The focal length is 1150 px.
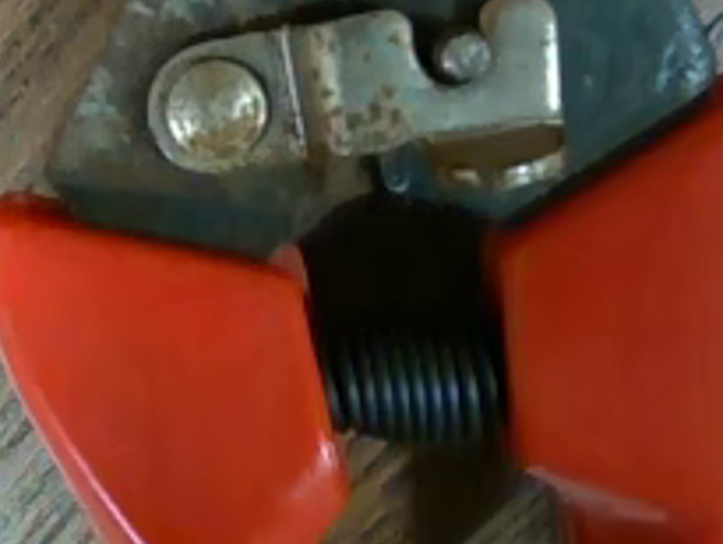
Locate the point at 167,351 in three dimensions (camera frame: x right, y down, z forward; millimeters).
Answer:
(-12, 5, 71)

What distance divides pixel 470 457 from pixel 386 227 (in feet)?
0.081

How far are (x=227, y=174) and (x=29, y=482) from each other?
0.032 meters

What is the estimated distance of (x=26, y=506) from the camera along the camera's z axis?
0.088 m

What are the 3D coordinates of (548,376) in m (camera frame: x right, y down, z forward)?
(0.011, 0.006, 0.072)

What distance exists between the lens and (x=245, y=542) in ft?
0.233

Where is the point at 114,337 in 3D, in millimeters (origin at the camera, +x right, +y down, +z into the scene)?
(-16, 4, 71)

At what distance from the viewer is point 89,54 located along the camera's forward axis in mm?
78

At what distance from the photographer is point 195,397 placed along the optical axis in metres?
0.071

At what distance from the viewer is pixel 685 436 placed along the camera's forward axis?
0.235 ft

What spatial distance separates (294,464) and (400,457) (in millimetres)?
20

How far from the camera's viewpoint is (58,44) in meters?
0.078

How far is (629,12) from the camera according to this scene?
69mm

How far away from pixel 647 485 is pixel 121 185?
0.038 metres

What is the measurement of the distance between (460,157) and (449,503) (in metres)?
0.032

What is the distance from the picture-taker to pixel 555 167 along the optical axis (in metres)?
0.071

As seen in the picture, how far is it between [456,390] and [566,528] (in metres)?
0.014

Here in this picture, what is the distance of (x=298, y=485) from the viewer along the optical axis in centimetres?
7.1
